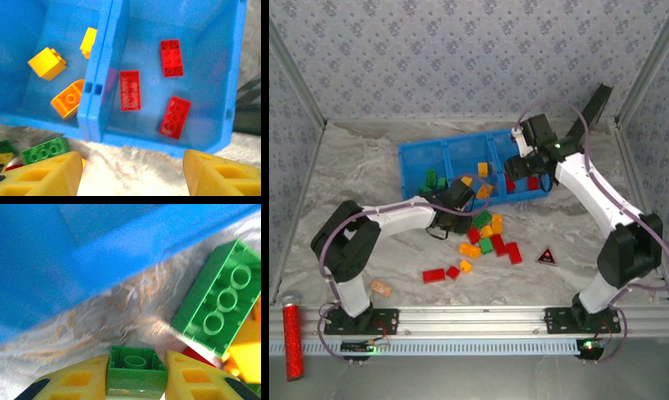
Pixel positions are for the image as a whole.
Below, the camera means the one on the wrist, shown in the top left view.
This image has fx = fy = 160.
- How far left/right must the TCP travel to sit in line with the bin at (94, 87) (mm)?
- Left by 39 millimetres
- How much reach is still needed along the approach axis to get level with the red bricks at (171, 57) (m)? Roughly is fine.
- 0.20 metres
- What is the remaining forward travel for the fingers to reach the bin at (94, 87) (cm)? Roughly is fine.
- 9 centimetres
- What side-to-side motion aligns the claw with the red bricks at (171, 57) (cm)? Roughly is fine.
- Right by 7 centimetres
